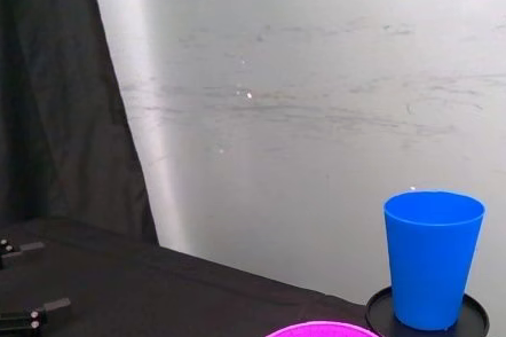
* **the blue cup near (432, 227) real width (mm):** 50
